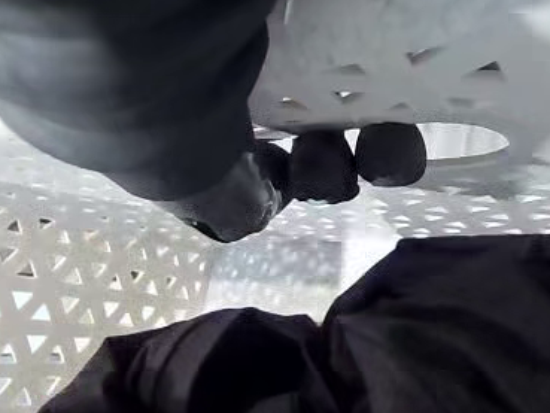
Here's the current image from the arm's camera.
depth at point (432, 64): 74 mm
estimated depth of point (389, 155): 97 mm
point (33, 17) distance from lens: 52 mm
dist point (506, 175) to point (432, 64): 56 mm
